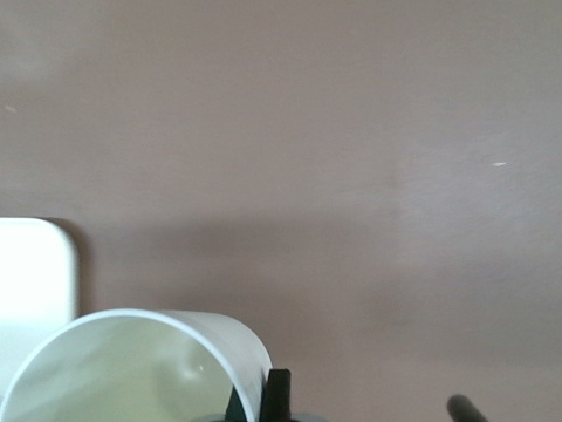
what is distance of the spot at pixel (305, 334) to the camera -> 13.2 inches
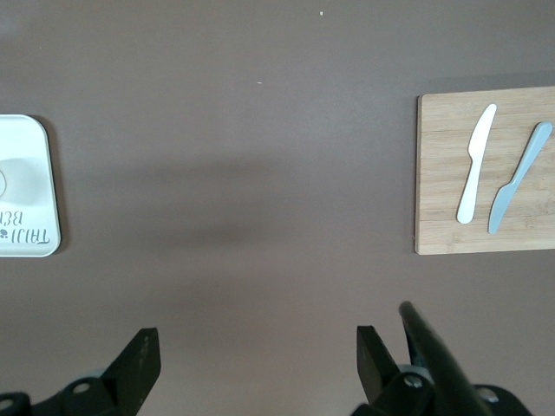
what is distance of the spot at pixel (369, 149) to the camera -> 19.6 inches
